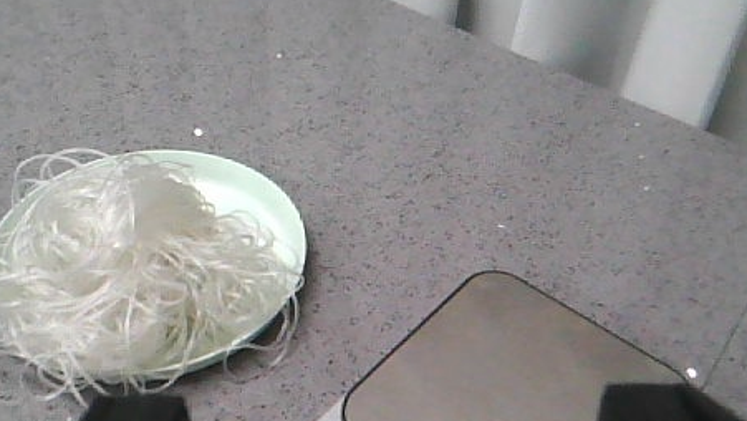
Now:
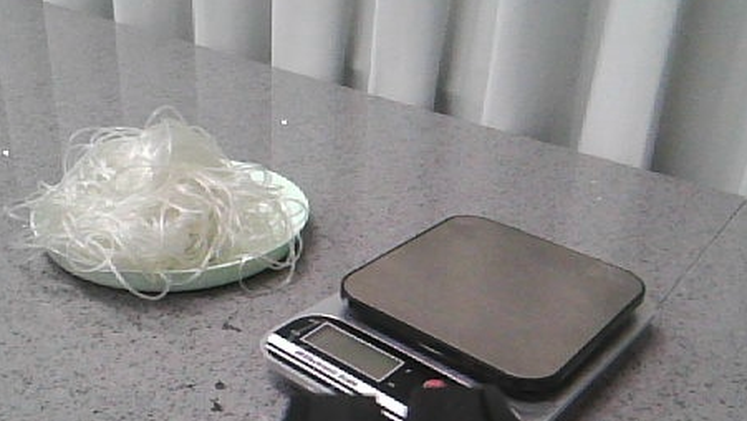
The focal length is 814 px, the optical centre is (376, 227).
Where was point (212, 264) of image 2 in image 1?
[194, 357]
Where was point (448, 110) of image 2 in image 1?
[473, 22]
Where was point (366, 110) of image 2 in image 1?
[376, 28]
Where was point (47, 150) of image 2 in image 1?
[1, 119]
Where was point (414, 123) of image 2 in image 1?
[433, 52]
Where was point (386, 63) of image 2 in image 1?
out of view
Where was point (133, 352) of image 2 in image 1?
out of view
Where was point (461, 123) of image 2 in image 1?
[488, 50]
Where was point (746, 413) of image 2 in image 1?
out of view
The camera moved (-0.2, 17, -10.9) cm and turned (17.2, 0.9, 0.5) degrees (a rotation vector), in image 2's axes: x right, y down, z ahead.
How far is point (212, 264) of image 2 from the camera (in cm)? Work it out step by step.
Same point in image 1: (194, 357)
Lens distortion: small
With the camera's turn undone = (194, 357) rotated by (-17.2, -0.9, -0.5) degrees = (164, 632)
Shift in y = 632 - 264 = 368 px
Pixels from centre = 632 - 227 = 405 px
Depth = (focal length * move down - pixels from centre * move ahead) / shift = (814 * 17 - 405 * (-10.9)) / 368 = (13838 - (-4414.5)) / 368 = 18252.5 / 368 = 49.6 cm
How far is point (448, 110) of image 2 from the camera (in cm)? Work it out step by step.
Same point in image 1: (473, 22)
Lens distortion: small
With the camera's turn undone = (473, 22) rotated by (-17.2, -0.9, -0.5) degrees = (457, 270)
Shift in y = 270 - 110 = 160 px
Pixels from centre = 270 - 227 = 43 px
Depth = (focal length * move down - pixels from centre * move ahead) / shift = (814 * 17 - 43 * (-10.9)) / 160 = (13838 - (-468.7)) / 160 = 14306.7 / 160 = 89.4 cm
